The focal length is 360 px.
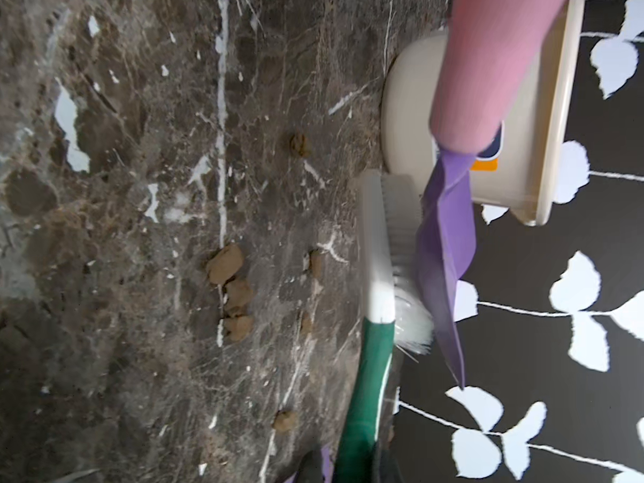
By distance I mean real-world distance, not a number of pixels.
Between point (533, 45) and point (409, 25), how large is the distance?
447mm

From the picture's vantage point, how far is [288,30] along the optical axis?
0.263 m

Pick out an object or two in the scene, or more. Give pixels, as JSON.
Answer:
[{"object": "trowel blade", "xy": [443, 250]}, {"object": "brush", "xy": [380, 261]}]

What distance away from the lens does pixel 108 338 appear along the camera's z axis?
17.8 centimetres

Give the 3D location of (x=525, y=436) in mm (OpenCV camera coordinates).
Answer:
(328, 293, 548)

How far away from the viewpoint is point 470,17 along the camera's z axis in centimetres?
6.6

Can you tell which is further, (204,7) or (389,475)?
(204,7)

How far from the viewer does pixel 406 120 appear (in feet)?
1.260

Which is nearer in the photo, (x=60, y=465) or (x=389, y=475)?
(x=389, y=475)

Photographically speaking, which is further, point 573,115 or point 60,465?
point 573,115

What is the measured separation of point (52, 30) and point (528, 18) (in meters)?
0.167

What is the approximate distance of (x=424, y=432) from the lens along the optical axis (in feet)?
2.048

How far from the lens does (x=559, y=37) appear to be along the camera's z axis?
30.0cm

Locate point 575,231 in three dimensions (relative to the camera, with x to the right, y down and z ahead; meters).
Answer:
(0.413, -0.014, 0.564)

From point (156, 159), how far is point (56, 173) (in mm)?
45

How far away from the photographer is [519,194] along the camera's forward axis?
0.357 metres

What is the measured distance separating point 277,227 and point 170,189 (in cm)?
9.5

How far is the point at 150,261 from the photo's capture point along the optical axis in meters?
0.192
